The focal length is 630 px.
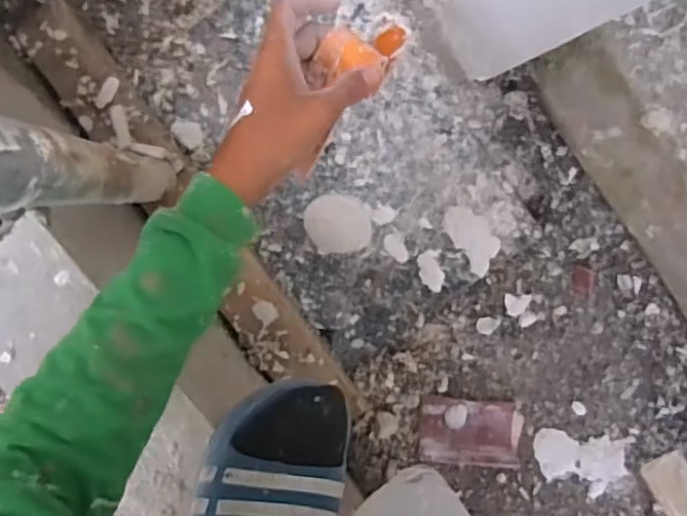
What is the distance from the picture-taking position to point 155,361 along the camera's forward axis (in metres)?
0.379

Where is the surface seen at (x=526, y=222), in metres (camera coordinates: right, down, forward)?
(0.204, -0.040, 0.710)

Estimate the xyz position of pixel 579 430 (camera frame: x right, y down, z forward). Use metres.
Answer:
(0.300, 0.218, 0.806)

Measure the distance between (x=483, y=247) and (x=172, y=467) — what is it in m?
0.403

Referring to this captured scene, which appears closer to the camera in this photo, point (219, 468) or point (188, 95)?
point (219, 468)

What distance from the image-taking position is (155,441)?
0.523 meters

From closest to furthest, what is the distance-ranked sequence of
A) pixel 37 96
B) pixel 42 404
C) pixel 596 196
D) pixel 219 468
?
pixel 42 404, pixel 219 468, pixel 37 96, pixel 596 196

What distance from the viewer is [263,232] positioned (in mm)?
752

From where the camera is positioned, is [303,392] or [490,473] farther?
[490,473]

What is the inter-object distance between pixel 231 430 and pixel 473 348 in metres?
0.384

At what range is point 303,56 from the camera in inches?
18.30

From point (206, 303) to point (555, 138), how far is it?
50.2 centimetres

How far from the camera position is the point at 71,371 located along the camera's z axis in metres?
0.359

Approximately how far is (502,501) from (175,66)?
0.663 metres

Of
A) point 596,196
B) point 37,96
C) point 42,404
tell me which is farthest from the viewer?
point 596,196

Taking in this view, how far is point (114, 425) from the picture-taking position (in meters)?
0.362

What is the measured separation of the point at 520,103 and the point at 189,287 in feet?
1.580

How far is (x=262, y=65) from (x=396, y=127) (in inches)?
12.17

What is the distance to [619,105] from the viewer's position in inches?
22.85

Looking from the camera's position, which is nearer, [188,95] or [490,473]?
[188,95]

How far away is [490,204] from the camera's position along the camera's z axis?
0.710m

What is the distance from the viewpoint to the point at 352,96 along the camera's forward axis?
0.437 meters

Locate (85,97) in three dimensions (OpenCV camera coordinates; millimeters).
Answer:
(-282, -176, 694)
